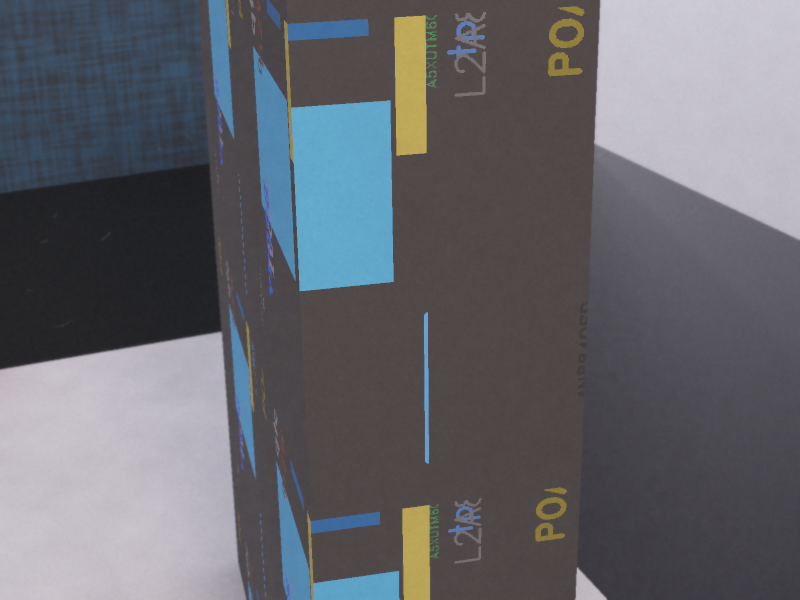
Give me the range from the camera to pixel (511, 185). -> 258 mm
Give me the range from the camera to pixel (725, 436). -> 581 mm
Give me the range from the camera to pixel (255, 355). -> 353 mm
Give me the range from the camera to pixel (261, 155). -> 295 mm
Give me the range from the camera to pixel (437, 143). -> 252 mm
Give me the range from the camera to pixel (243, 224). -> 349 mm
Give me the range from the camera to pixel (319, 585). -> 282 mm
